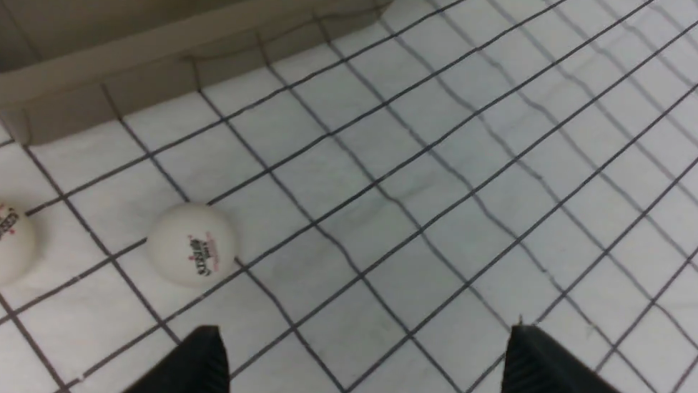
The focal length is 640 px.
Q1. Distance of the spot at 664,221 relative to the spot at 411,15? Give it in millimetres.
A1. 223 mm

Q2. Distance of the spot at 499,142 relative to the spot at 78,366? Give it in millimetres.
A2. 282 mm

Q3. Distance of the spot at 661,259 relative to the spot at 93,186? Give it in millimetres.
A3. 343 mm

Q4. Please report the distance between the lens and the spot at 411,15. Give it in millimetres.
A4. 463 mm

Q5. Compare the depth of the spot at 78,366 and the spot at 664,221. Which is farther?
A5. The spot at 664,221

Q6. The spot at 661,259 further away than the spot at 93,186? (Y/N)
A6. Y

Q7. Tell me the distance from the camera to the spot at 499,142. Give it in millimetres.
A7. 424 mm

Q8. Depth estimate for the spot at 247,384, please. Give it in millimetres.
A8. 296 mm

